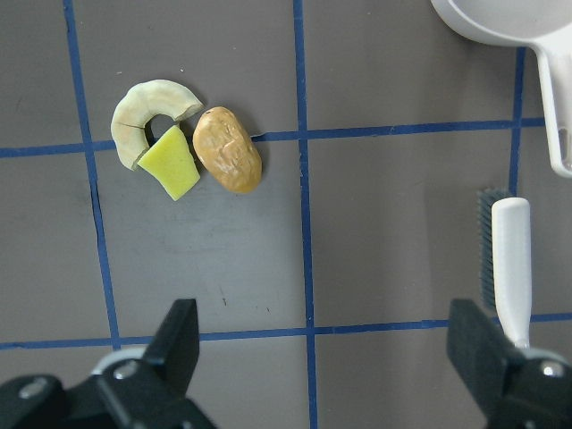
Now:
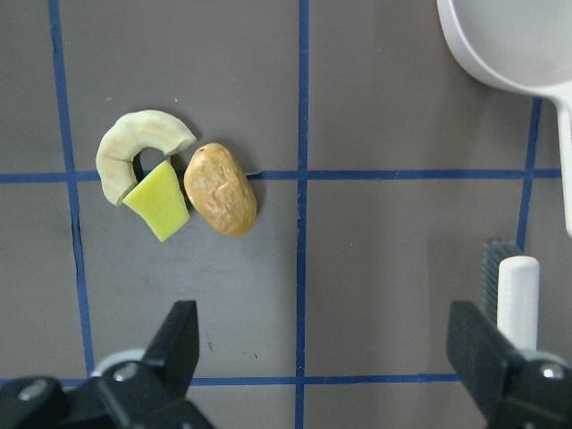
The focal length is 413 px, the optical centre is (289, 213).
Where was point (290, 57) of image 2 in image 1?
[285, 24]
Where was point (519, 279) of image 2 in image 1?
[511, 218]
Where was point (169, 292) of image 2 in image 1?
[183, 252]
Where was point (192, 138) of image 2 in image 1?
[198, 104]
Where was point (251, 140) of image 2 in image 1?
[253, 104]
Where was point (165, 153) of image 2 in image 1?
[174, 118]
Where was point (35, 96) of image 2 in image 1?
[52, 73]
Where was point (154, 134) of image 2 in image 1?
[163, 101]
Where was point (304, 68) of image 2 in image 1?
[299, 33]
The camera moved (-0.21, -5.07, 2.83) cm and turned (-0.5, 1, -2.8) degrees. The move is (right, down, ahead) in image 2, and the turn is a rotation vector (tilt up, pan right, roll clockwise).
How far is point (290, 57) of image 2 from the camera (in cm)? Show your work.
In image 1: (285, 24)
Lens distortion: small
With the camera's turn undone = (285, 24) rotated by (0.5, -1, 2.8) degrees = (287, 19)
Shift in y = 19 - 57 = -38 px
Pixels from centre = 19 - 213 = -194 px
Depth = (focal length · move down - pixels from centre · move ahead) / shift = (413 · (-5.07) - (-194) · 2.83) / (-38) = (-2093.91 - (-549.02)) / (-38) = -1544.89 / (-38) = 40.7 cm
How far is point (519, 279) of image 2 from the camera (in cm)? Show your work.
In image 1: (511, 218)
Lens distortion: small
With the camera's turn undone = (511, 218) rotated by (0.5, -1, 2.8) degrees = (501, 225)
Shift in y = 225 - 279 = -54 px
Pixels from centre = 225 - 213 = 12 px
Depth = (focal length · move down - pixels from centre · move ahead) / shift = (413 · (-5.07) - 12 · 2.83) / (-54) = (-2093.91 - 33.96) / (-54) = -2127.87 / (-54) = 39.4 cm
